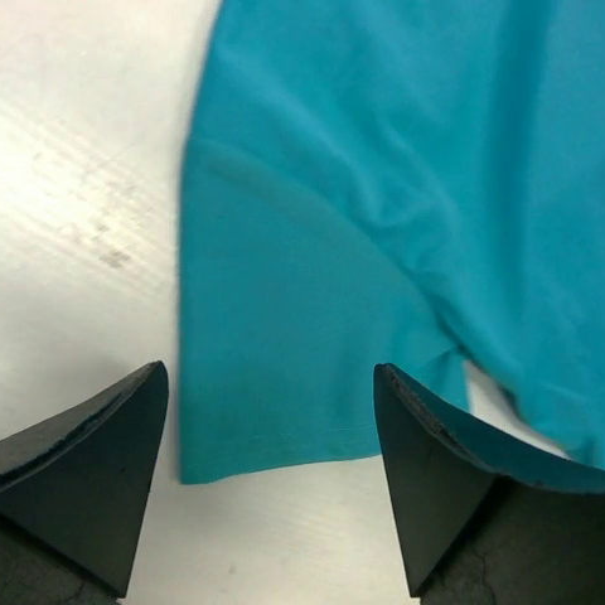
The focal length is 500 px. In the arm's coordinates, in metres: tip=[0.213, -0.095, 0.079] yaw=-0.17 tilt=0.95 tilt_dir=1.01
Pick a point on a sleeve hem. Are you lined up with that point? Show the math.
Sleeve hem: at (289, 378)
Going straight down, the gripper lands at: (205, 345)
Error right in the picture ≈ 0.039 m
Error up in the picture ≈ -0.017 m
Picture right, in the arm's axes = (cos(yaw), sin(yaw)) = (cos(-0.17), sin(-0.17)) = (0.986, -0.169)
Picture up, in the arm's axes = (-sin(yaw), cos(yaw)) = (0.169, 0.986)
Move = error right × picture right + error up × picture up = 0.039 × (0.986, -0.169) + (-0.017) × (0.169, 0.986) = (0.036, -0.023) m
Goal = tip + move = (0.213, -0.095) + (0.036, -0.023) = (0.249, -0.118) m
Distance to move = √(0.036² + (-0.023)²) = 0.043 m
Lined up (within 0.02 m)? 0.043 ≥ 0.02, so no
